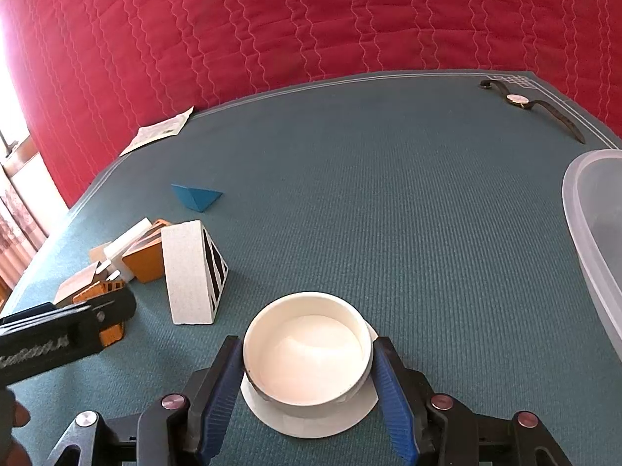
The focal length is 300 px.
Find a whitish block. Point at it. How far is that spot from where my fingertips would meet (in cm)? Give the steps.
Where the fingertips would meet: at (310, 344), depth ≈ 12.9 cm
Whitish block: at (196, 271), depth ≈ 15.6 cm
Ahead = object depth − fingertip depth = 15.6 − 12.9 = 2.7 cm
Right of the fingertips ≈ -6.1 cm
Down from the fingertips ≈ -3.1 cm
Straight-line distance = √(ahead² + right² + down²) = √(2.7² + (-6.1)² + (-3.1)²) = 7.4 cm
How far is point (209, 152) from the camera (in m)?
0.33
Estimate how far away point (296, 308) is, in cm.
12.2
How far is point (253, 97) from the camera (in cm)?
45.2
